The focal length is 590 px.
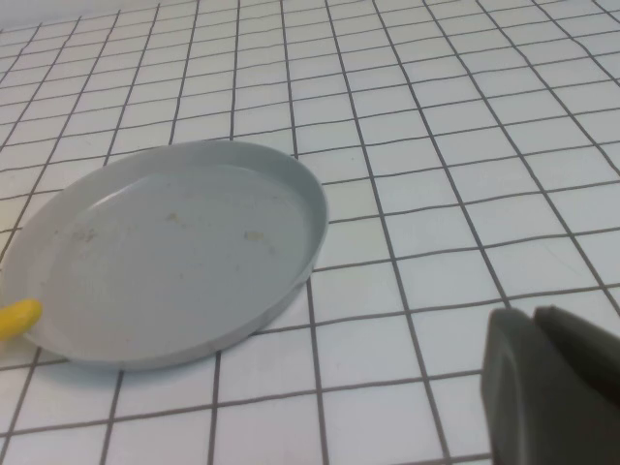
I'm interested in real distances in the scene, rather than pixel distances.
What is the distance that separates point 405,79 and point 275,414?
33.7 centimetres

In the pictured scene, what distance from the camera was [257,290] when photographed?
326 millimetres

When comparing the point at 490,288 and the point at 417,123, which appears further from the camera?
the point at 417,123

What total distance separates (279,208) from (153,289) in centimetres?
9.6

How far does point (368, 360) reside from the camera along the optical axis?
0.922 ft

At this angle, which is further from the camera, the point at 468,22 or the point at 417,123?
the point at 468,22

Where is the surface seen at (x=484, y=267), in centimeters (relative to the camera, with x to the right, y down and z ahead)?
(9.5, 1.2, 31.9)

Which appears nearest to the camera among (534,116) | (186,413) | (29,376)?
(186,413)

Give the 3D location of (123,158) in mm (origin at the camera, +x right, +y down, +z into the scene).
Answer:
(-131, -62, 418)

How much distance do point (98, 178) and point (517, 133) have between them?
295 millimetres

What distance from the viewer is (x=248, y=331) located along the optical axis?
0.967 feet

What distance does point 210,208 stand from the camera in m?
0.391

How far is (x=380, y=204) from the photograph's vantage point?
0.374 m

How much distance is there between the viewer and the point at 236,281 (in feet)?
1.094

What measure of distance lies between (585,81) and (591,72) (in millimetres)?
17

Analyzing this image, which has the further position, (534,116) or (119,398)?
(534,116)

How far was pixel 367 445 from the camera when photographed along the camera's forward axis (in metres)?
0.248

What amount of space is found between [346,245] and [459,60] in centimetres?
25.9

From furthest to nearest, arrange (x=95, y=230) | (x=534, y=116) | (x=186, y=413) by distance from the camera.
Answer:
(x=534, y=116) → (x=95, y=230) → (x=186, y=413)

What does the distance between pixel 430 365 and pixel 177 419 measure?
0.119m

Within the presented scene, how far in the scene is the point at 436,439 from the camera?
24.6cm

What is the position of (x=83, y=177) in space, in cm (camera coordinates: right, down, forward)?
(-15.4, -4.6, 40.5)

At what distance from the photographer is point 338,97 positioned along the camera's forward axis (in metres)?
0.495
